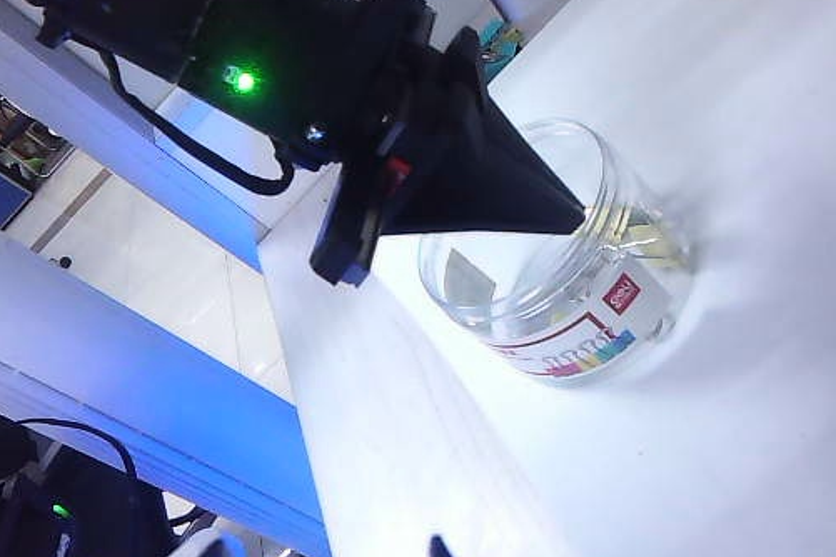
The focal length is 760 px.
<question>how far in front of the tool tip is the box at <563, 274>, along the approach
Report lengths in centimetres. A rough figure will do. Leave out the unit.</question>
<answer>18</answer>
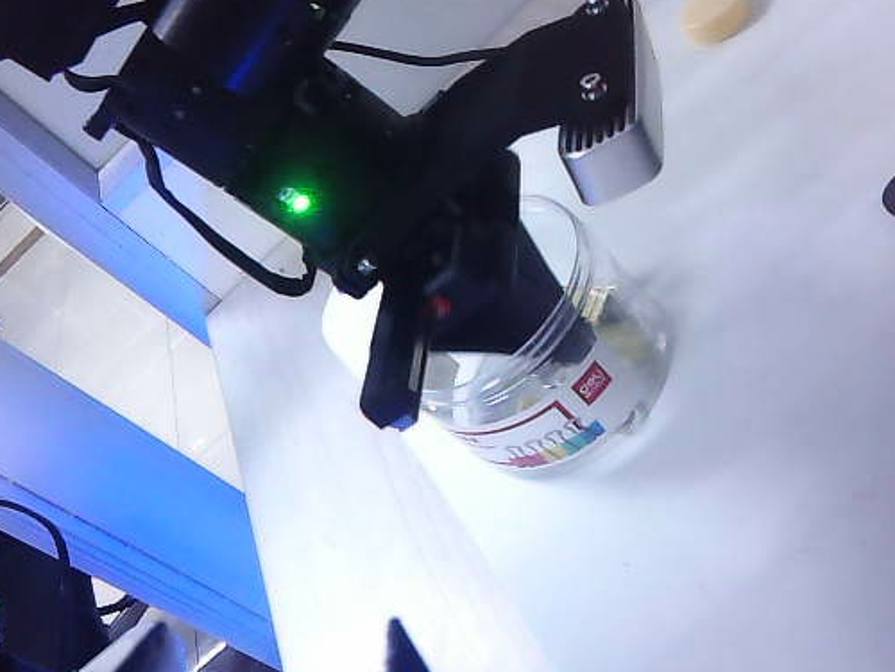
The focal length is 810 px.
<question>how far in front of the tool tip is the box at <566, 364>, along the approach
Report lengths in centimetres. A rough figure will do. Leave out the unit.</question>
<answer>18</answer>
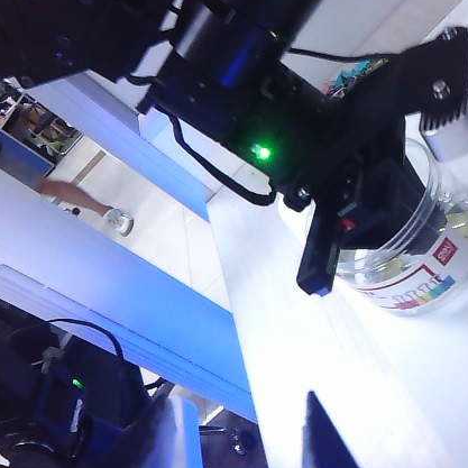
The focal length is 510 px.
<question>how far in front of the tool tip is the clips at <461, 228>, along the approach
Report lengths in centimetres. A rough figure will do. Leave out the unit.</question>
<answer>19</answer>
